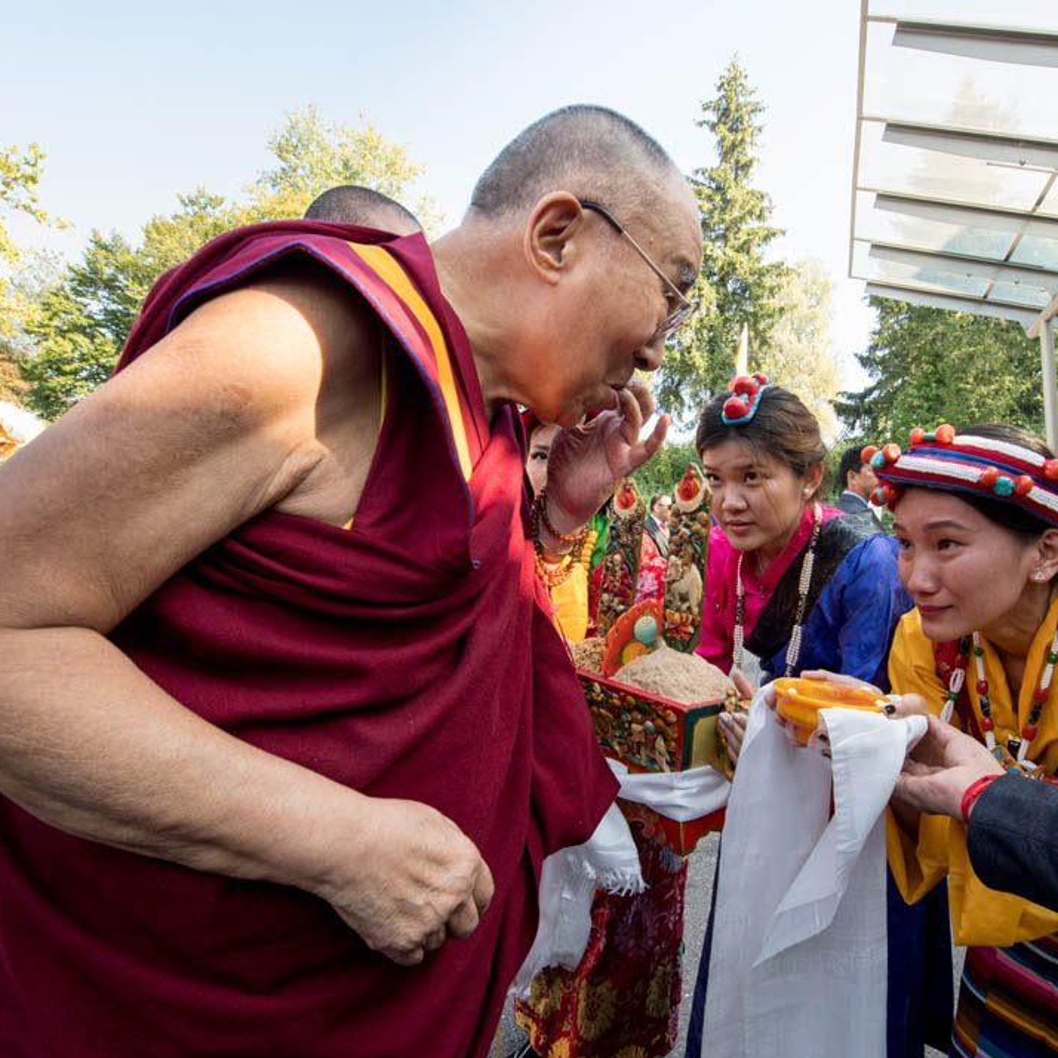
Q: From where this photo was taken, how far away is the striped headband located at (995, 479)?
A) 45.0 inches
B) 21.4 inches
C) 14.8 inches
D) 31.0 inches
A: D
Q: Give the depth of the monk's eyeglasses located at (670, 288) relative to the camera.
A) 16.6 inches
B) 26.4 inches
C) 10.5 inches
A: B
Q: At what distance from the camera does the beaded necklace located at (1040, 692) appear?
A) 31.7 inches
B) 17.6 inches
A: A
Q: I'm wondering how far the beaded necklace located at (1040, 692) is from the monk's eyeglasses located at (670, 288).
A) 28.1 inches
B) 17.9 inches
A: B
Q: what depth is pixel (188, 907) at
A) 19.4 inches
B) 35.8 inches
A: A
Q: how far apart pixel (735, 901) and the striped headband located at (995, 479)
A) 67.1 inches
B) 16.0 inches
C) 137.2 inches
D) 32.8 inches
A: B
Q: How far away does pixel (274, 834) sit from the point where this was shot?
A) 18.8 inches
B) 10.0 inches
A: A
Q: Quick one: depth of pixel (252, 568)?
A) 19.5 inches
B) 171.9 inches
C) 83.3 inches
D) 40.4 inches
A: A
